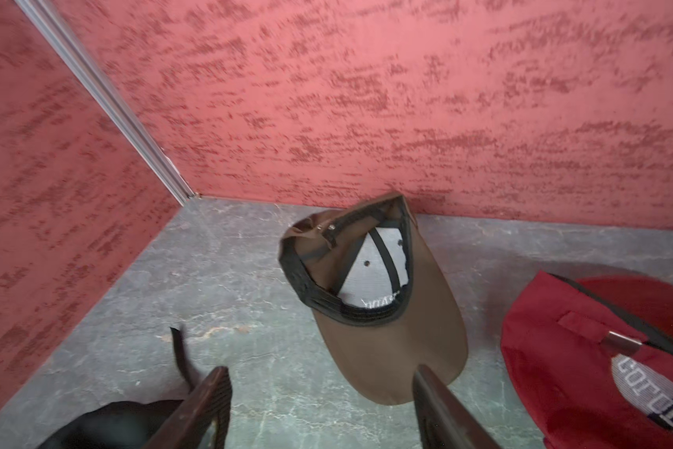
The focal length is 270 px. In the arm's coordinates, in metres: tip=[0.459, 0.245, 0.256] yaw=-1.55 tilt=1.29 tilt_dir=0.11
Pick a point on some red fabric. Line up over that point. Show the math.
Red fabric: pixel (598, 432)
Where the gripper would land: below the picture
Error right in the picture ≈ 0.167 m
Error up in the picture ≈ 0.020 m
Picture right, in the arm's axes = (cos(yaw), sin(yaw)) = (cos(-1.55), sin(-1.55)) = (0.021, -1.000)
Picture up, in the arm's axes = (-sin(yaw), cos(yaw)) = (1.000, 0.021)
Move = error right * picture right + error up * picture up = 0.167 * (0.021, -1.000) + 0.020 * (1.000, 0.021) = (0.024, -0.167) m
Goal = tip + move = (0.459, 0.245) + (0.024, -0.167) = (0.483, 0.078) m
Distance to move = sqrt(0.024^2 + (-0.167)^2) = 0.169 m
Lined up before moving (within 0.02 m)? 0.169 >= 0.02, so no
